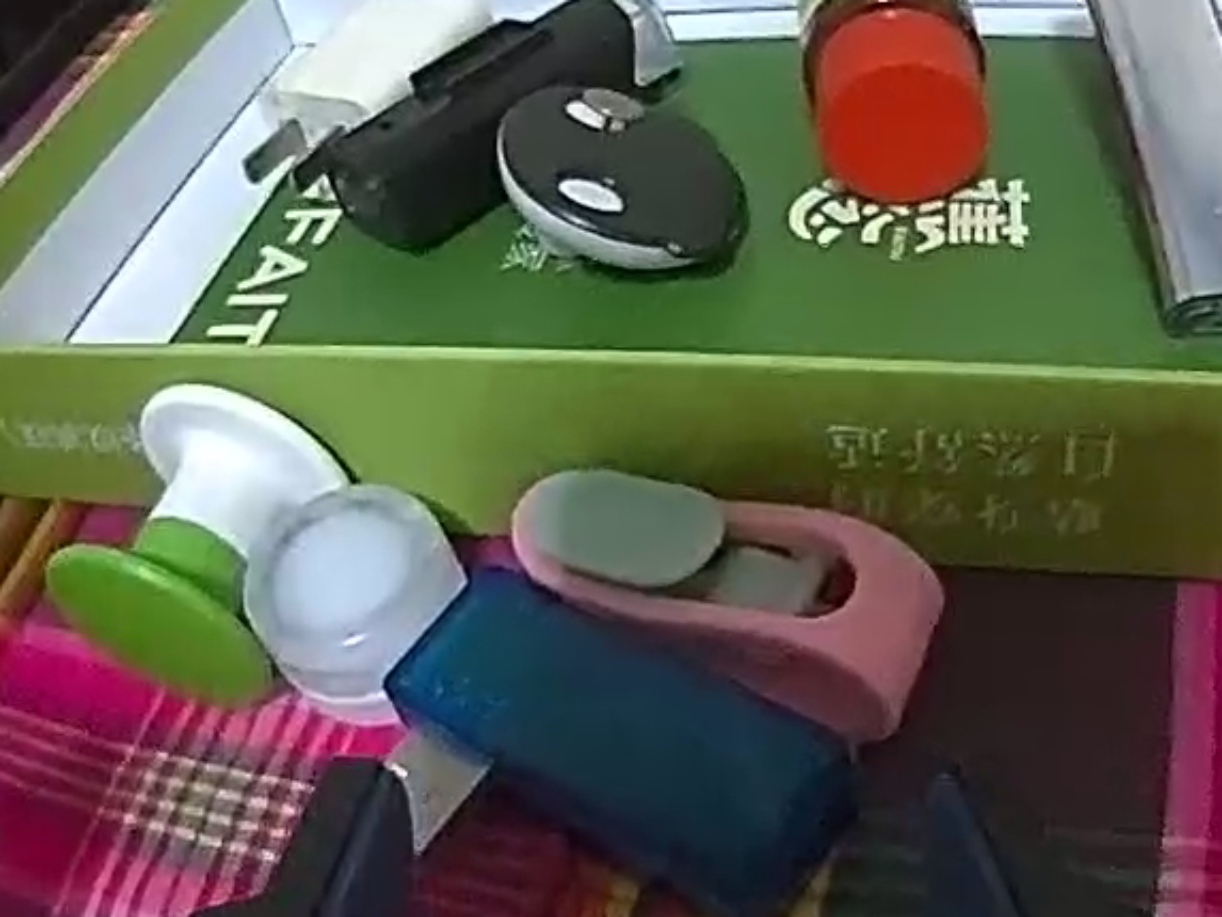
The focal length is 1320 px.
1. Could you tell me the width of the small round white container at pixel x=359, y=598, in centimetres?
I'd put it at 2.7 centimetres.
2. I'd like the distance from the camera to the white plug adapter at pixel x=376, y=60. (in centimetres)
24.1 centimetres or so.
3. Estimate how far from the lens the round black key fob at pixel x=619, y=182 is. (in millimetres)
Looks like 201 millimetres.
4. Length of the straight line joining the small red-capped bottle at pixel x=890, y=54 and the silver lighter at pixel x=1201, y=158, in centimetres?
approx 5.0 centimetres
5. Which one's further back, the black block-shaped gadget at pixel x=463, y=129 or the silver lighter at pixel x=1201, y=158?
The black block-shaped gadget sits farther back.
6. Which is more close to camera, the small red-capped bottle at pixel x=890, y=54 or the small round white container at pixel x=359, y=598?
I'd say the small round white container.
